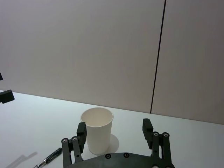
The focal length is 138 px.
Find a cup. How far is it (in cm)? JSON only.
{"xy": [97, 130], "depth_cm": 34.0}
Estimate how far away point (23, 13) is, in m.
0.542
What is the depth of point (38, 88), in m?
0.690
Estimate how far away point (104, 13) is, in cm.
47.1
